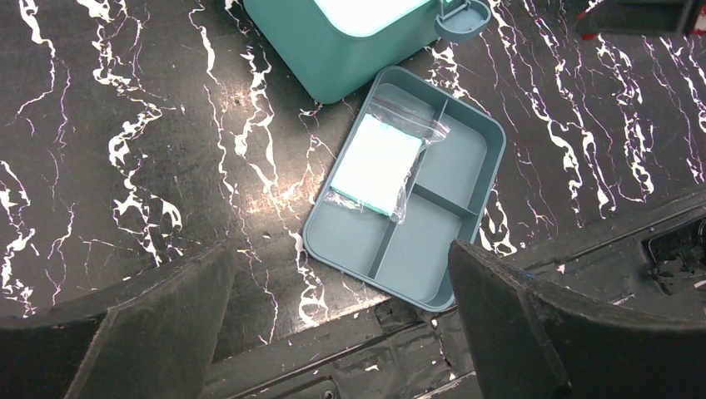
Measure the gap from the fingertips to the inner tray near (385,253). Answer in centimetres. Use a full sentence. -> The gap from the gripper tips to the inner tray near (385,253) is around 21.5 centimetres.
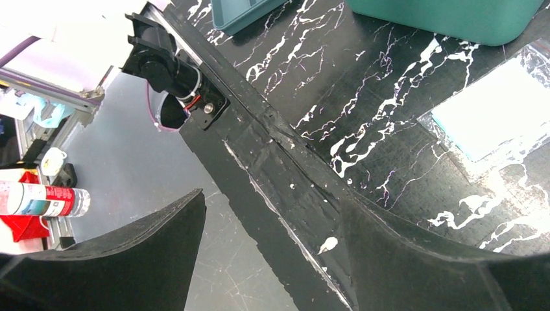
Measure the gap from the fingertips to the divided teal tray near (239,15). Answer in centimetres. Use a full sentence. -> The gap from the gripper tips to the divided teal tray near (239,15) is around 41.3 centimetres.
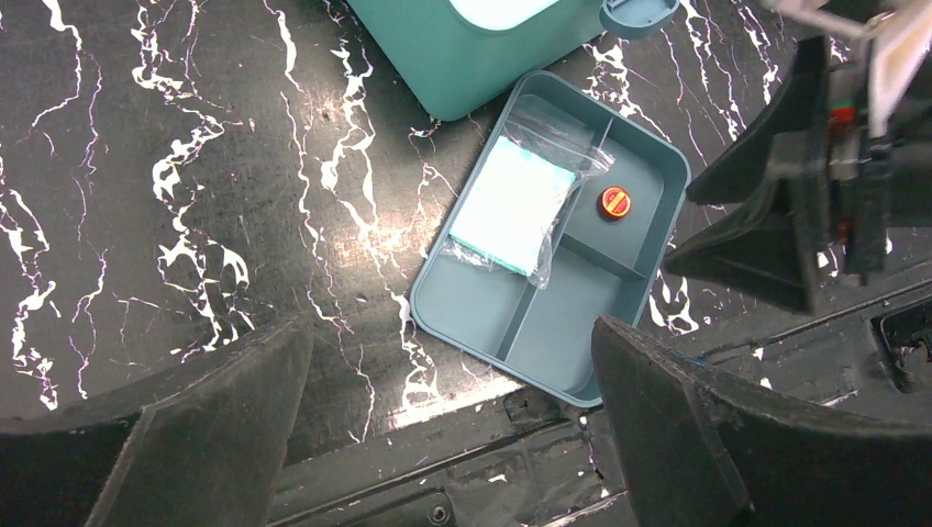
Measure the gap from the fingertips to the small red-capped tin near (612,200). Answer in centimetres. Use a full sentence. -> The gap from the gripper tips to the small red-capped tin near (612,200) is around 26.7 centimetres.
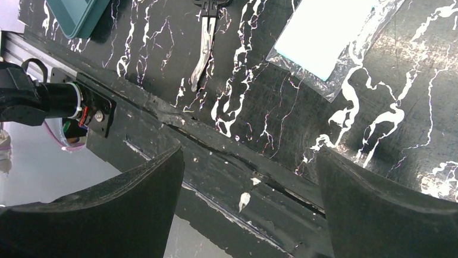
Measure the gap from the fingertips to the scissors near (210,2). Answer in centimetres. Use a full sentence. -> The gap from the gripper tips to the scissors near (210,2) is around 24.9 centimetres.
